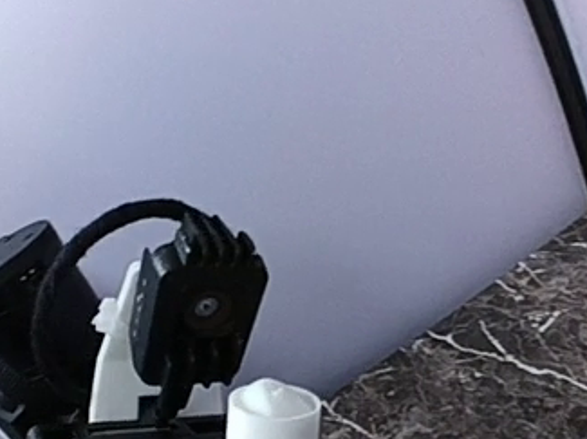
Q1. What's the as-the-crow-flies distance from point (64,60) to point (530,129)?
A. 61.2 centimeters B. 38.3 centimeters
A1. A

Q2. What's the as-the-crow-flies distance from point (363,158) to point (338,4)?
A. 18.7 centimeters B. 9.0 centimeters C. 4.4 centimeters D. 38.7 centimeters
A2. A

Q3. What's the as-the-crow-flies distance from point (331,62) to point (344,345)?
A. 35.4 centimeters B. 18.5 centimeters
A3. A

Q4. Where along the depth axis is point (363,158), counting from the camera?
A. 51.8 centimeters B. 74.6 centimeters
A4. B

